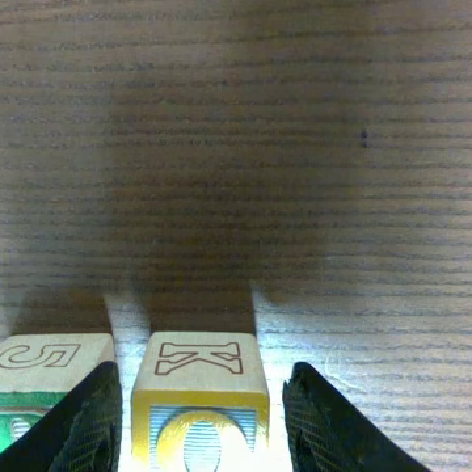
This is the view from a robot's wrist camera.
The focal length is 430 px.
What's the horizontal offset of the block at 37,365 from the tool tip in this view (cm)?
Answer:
Left: 3.8 cm.
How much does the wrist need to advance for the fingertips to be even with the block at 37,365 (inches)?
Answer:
Approximately 0.3 in.
